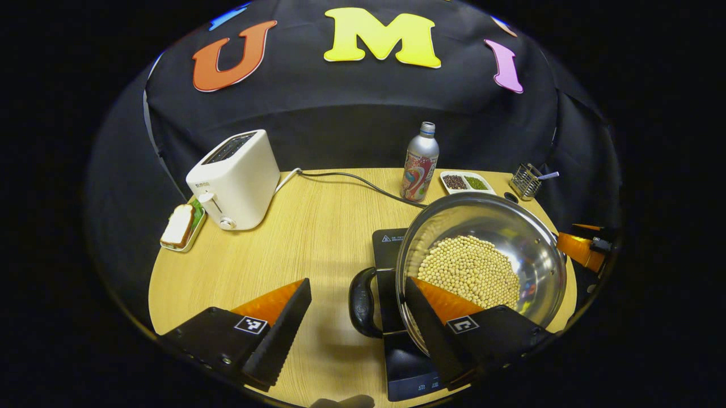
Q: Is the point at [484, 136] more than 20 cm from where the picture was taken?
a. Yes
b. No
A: a.
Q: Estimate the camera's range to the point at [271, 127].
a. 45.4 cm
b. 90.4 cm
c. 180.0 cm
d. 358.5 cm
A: a.
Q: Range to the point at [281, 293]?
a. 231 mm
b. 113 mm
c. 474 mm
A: b.
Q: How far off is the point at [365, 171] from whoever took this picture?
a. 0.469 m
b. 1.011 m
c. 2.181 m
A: a.
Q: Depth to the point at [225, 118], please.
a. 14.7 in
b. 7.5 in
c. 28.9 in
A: a.
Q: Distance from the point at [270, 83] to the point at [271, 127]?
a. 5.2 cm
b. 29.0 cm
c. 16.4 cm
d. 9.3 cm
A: c.
